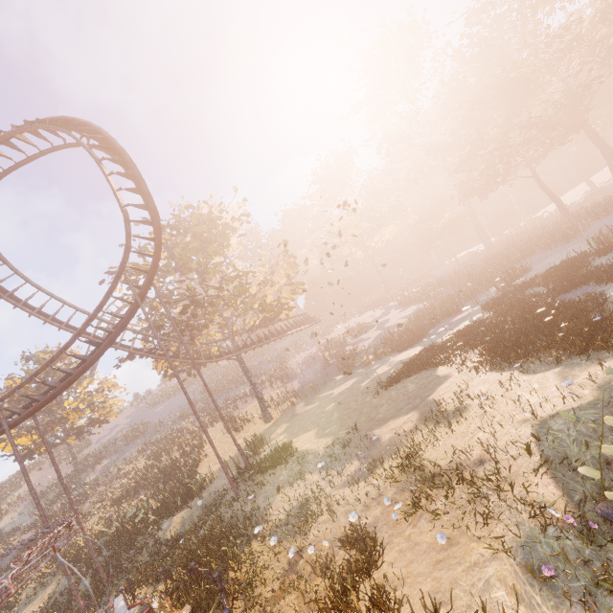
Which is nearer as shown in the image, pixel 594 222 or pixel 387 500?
pixel 387 500

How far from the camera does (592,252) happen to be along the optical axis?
18.6 meters

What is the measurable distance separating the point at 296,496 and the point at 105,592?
1127 cm

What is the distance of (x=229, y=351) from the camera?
1100 inches

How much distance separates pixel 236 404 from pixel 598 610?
111 feet

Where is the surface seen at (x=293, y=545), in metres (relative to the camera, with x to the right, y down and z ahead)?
(-0.36, 6.65, 8.52)

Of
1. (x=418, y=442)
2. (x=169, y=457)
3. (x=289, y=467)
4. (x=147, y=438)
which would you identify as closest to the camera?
(x=418, y=442)

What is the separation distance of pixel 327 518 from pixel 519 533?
5.43 meters

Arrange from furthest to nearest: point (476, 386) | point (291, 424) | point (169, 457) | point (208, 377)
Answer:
point (208, 377) → point (169, 457) → point (291, 424) → point (476, 386)

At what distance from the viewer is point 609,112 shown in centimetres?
5466

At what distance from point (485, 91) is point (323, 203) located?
26.0 m

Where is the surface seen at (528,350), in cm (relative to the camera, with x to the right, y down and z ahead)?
(781, 154, 1080)

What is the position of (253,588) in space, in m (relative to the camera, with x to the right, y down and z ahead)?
(-1.33, 7.07, 7.69)

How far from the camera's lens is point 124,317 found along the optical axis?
1561 cm

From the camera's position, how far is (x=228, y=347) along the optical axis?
1100 inches

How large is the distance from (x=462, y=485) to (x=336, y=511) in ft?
13.1

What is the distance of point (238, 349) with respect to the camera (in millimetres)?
28453

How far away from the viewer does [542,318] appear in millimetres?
12258

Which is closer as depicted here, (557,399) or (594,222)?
(557,399)

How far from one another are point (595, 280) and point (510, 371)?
7375mm

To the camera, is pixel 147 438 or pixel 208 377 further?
pixel 208 377

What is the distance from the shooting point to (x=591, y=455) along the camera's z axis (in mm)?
5852

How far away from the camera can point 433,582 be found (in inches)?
215
